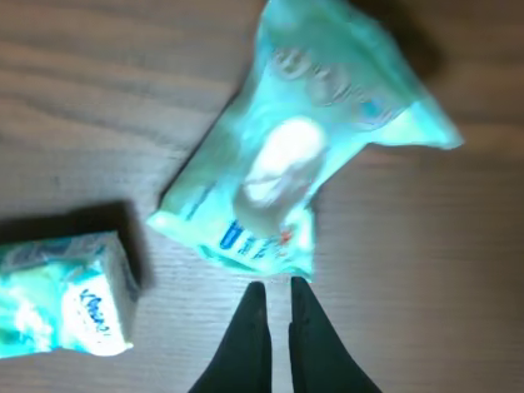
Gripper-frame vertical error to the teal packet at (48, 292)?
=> down 1.9 inches
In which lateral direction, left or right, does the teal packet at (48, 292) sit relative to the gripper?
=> left
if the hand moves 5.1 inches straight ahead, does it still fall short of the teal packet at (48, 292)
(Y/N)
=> N
